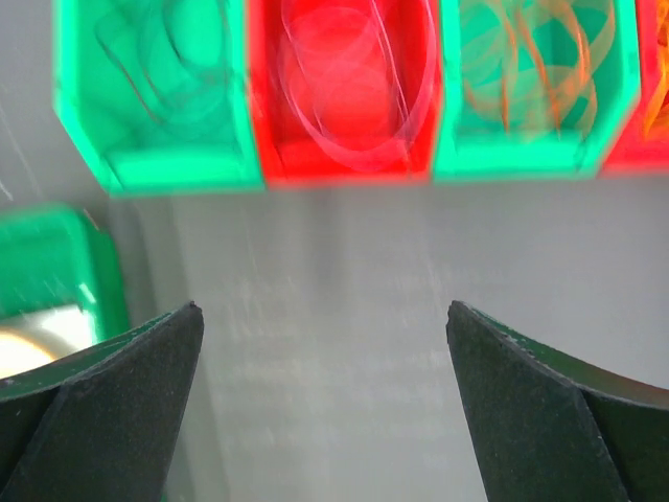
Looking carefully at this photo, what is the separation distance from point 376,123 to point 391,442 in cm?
25.5

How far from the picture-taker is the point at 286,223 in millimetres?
331

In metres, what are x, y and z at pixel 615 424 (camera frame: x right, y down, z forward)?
(0.043, 0.026, 0.062)

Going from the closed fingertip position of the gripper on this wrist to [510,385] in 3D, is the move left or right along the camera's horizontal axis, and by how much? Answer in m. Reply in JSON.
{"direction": "right", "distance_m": 0.046}

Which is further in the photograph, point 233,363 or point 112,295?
point 233,363

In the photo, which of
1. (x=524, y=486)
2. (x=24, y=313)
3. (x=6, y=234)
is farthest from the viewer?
(x=24, y=313)

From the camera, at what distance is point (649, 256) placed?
12.83 inches

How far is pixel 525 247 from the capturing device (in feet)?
1.075

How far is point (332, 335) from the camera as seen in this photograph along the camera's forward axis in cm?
32.8

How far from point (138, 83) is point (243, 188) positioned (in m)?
0.121

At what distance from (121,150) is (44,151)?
8.0 cm

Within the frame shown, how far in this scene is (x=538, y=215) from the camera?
32.8cm

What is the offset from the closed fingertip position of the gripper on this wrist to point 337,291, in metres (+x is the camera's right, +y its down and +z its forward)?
(0.006, 0.009, 0.180)

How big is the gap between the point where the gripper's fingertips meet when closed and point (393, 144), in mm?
172

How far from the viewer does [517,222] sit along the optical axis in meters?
0.328

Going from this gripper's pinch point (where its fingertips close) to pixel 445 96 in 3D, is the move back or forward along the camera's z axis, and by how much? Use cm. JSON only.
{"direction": "forward", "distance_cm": 10.6}

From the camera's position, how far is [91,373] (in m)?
0.081

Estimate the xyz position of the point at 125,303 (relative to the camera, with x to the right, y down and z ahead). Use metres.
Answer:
(-0.168, 0.040, 0.328)

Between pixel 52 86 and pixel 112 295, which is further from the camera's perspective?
pixel 52 86

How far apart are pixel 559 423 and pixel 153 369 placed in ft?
0.310

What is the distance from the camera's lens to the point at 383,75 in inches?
12.80

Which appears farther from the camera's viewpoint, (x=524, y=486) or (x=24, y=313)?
(x=24, y=313)

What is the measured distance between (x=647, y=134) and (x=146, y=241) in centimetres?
38.4

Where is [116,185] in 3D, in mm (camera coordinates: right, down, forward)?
(-164, -52, 305)

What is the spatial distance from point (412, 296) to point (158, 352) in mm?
245

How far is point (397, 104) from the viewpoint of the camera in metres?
0.324

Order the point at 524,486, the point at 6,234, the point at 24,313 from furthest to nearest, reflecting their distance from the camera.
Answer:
1. the point at 24,313
2. the point at 6,234
3. the point at 524,486
